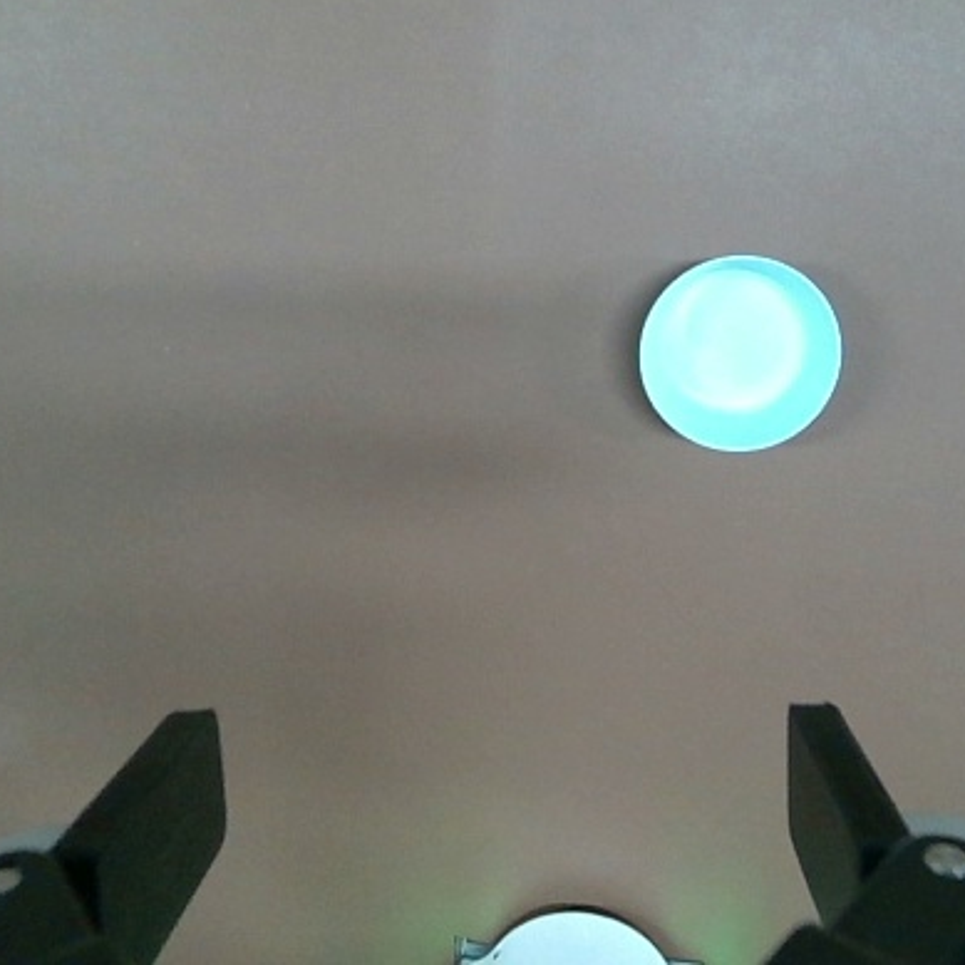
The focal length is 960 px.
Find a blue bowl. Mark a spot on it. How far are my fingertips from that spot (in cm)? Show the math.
Where the fingertips would meet: pixel (506, 723), depth ~ 16.4 cm
Blue bowl: pixel (742, 346), depth ~ 61.0 cm
Forward = object depth - fingertip depth = 61.0 - 16.4 = 44.6 cm
Right of the fingertips ~ 12.1 cm
Down from the fingertips ~ -7.7 cm
Distance = sqrt(forward**2 + right**2 + down**2) = sqrt(44.6**2 + 12.1**2 + (-7.7)**2) = 46.8 cm
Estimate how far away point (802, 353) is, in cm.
59.8
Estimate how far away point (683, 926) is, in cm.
72.3
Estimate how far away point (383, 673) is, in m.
0.69
